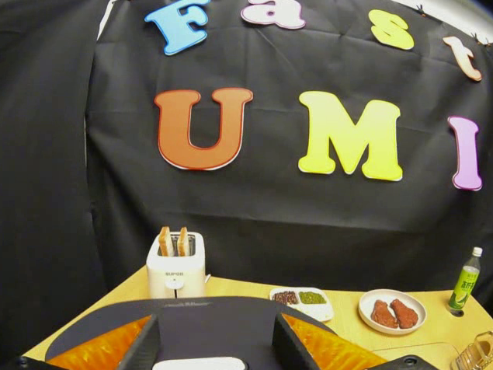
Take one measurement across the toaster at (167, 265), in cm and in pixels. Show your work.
Physical span ≈ 11.5 cm
Edges: (147, 267), (205, 264)
Span in the image = √((205 − 147)² + (267 − 264)²) = 58 px
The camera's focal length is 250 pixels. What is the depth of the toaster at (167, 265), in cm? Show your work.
Distance = focal length × physical span ÷ span in the image = 250 × 11.5 ÷ 58 = 49.6 cm
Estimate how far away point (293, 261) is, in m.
0.727
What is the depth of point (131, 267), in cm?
86.1
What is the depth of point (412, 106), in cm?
53.5
